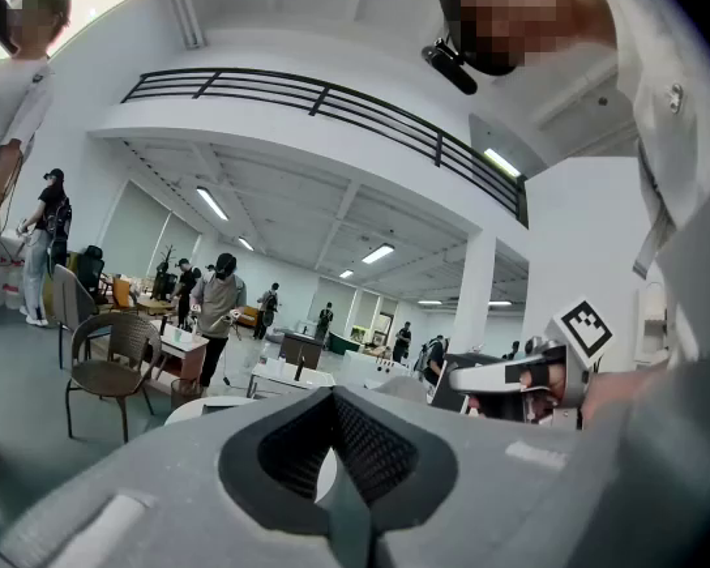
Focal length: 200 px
Q1. What is the distance between the camera and the spot at 312,182? Measure in m. Just the number.
A1. 2.45

Q2. Check whether the distance from the camera to the spot at 185,375 is below 0.6 m. Reply YES or NO.
A2. NO.

Q3. How far back from the lens is the spot at 371,123? Measure in m. Just the number.
A3. 1.97

Q4. Tell me the distance between the camera and the spot at 205,148. Measure in m. Just the number.
A4. 1.79

Q5. Depth of the spot at 351,220 from the viewer? Measure in m. Just the number.
A5. 3.22

Q6. Let me know the depth of the spot at 333,380. Measure in m. Just the number.
A6. 1.70

Q7. Based on this photo, what's the distance between the spot at 205,148 and the spot at 367,289? Measure in m. Just the number.
A7. 4.54

Q8. How far does the camera sit from the spot at 367,289? Measure in m. Just the number.
A8. 5.29

